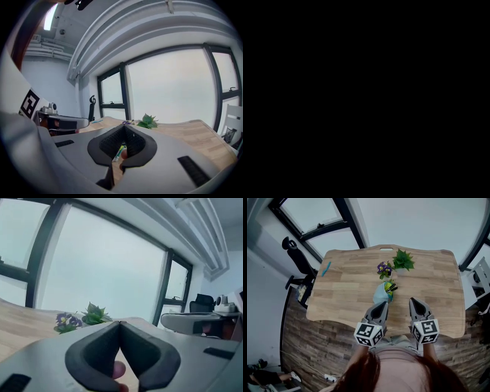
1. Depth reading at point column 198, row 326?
Approximately 12.0 cm
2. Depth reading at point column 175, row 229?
Approximately 101.1 cm
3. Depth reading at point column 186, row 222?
Approximately 89.9 cm
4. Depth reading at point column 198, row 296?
Approximately 138.1 cm
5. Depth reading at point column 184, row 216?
Approximately 79.4 cm
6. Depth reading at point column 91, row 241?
Approximately 88.8 cm
